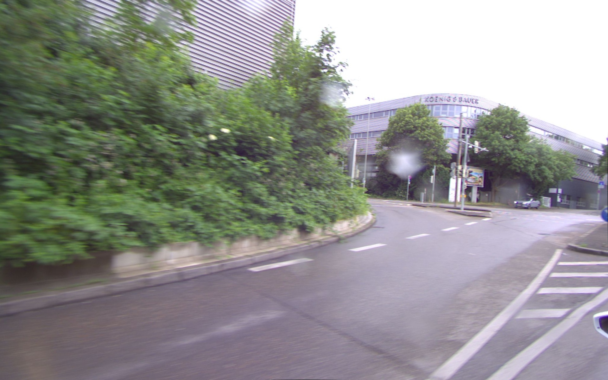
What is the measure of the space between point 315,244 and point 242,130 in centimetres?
362

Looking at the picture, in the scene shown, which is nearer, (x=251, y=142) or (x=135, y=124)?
(x=135, y=124)

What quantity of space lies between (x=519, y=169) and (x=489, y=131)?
23.3ft

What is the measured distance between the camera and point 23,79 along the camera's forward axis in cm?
498

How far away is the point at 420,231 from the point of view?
418 inches

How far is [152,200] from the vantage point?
6360 mm

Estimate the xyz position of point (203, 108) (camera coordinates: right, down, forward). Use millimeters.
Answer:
(-2556, -1994, 7729)

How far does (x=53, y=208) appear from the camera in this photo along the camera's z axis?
3970 millimetres

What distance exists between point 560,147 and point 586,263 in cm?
6035

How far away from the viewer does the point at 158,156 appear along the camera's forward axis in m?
6.64

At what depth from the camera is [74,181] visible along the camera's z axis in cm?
541

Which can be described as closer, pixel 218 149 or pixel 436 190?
pixel 218 149

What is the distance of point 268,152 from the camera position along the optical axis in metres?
9.00

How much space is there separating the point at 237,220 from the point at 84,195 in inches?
110

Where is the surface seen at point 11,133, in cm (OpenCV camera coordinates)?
(-469, -90, 495)

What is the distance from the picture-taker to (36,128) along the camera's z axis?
5.18m

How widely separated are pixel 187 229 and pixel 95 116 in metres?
2.88

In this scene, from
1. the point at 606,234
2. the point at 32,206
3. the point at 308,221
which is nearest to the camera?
the point at 32,206

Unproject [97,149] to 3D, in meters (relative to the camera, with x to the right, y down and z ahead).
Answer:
(-3.95, -0.77, 5.88)

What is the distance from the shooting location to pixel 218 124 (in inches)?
313

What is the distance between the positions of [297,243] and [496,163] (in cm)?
5001

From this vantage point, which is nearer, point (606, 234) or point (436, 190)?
point (606, 234)

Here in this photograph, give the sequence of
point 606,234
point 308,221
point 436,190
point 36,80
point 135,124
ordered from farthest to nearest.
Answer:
point 436,190
point 606,234
point 308,221
point 135,124
point 36,80
